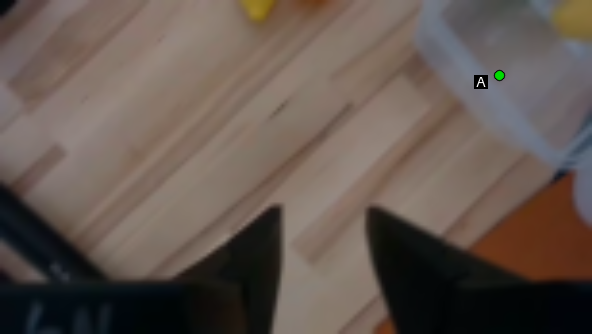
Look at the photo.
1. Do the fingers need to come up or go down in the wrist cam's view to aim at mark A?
Move up in the image.
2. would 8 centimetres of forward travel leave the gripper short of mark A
Yes
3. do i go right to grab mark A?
Yes
